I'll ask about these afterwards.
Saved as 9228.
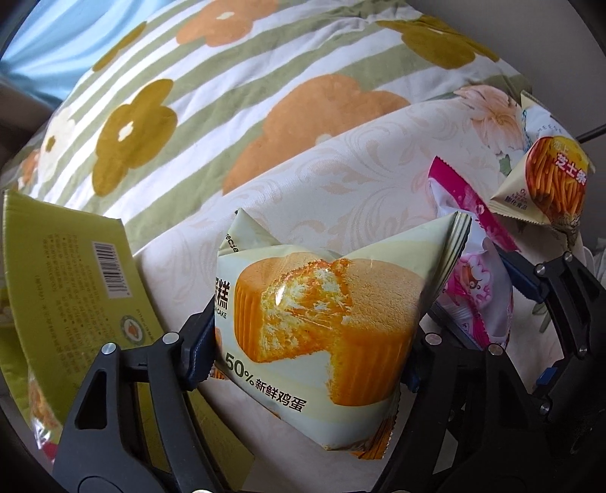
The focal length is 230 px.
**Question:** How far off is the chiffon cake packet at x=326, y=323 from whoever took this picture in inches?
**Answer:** 2.5

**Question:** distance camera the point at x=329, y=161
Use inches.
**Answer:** 6.4

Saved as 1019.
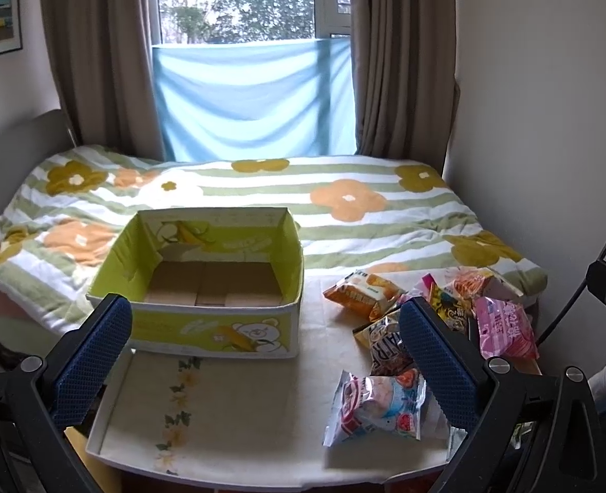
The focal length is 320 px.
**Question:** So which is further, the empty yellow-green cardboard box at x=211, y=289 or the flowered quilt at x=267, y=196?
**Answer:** flowered quilt

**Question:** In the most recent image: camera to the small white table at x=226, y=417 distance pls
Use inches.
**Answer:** 15.6

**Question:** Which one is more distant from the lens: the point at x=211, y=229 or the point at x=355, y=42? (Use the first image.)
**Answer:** point at x=355, y=42

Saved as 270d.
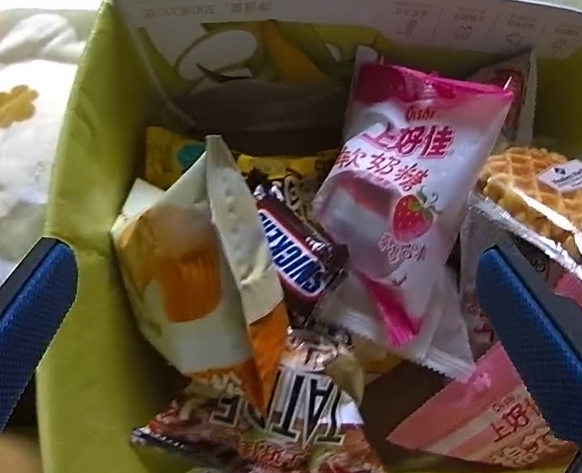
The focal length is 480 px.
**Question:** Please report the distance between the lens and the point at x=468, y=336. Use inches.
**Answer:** 8.5

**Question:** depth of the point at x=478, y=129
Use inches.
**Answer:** 7.7

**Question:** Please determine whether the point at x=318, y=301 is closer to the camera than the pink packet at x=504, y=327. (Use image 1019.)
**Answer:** Nope

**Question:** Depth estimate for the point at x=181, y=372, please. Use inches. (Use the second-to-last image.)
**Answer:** 17.8

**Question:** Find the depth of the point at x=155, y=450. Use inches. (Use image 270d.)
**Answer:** 8.7

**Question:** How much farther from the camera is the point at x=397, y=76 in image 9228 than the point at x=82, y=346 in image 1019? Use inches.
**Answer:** 9.0

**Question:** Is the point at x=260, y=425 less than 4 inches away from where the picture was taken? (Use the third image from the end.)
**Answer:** Nope

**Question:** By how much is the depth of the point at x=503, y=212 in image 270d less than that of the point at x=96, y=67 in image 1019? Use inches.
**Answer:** 40.3

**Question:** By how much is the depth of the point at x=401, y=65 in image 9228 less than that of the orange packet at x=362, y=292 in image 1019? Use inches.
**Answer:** 9.2

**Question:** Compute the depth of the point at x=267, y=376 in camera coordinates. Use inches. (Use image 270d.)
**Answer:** 7.4

